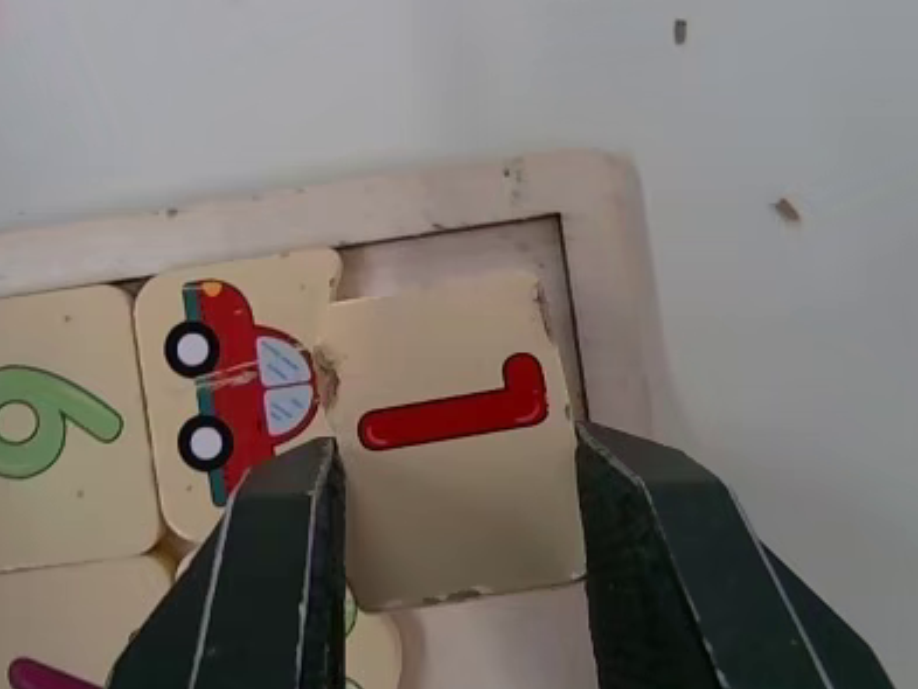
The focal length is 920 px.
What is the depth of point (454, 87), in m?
0.12
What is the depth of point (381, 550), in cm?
9.9
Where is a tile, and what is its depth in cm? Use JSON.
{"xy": [33, 372], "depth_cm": 12.0}
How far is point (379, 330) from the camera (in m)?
0.10
